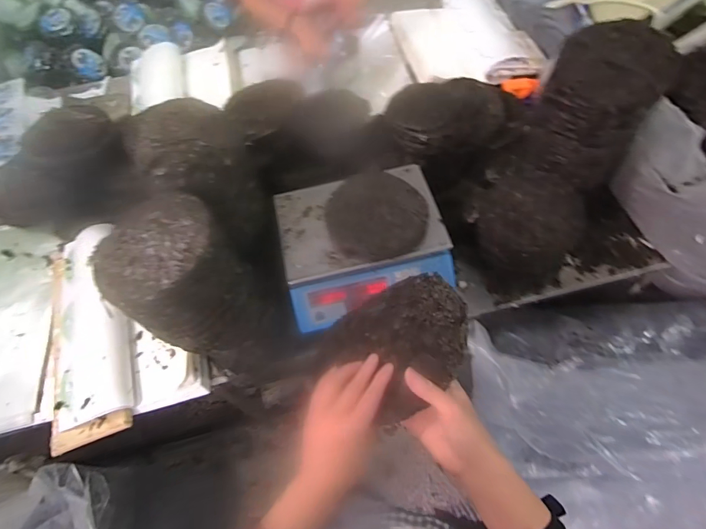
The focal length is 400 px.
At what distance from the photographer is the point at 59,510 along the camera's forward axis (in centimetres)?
79.9

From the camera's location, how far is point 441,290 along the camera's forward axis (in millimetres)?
478

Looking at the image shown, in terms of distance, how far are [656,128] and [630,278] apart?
0.346 m

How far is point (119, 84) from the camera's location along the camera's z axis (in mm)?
1603

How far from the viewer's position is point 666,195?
0.851 meters

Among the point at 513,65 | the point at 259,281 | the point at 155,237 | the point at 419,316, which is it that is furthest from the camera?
the point at 513,65

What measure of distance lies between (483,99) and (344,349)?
893mm

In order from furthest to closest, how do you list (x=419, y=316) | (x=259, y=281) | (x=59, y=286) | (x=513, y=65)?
(x=513, y=65), (x=59, y=286), (x=259, y=281), (x=419, y=316)

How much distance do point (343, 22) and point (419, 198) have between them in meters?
0.874

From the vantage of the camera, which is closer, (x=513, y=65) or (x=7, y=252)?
(x=7, y=252)

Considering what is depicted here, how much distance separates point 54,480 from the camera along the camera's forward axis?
33.16 inches

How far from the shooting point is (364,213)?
2.689 ft

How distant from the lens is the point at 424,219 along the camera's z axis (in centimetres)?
81.2

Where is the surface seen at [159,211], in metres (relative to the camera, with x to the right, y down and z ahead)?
(-0.320, -0.087, 0.662)

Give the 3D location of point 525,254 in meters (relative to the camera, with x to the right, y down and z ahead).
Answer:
(0.353, -0.020, 0.816)

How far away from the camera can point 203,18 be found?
81.24 inches

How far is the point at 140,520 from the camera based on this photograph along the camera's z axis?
89.7 centimetres

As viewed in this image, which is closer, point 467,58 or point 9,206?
point 9,206

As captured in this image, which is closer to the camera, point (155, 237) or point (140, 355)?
point (155, 237)

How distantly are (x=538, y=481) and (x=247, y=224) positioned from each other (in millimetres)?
932

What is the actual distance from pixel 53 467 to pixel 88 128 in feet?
2.514

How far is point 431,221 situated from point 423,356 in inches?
17.36

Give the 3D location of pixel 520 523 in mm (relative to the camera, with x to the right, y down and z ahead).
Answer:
(157, 243, 376)
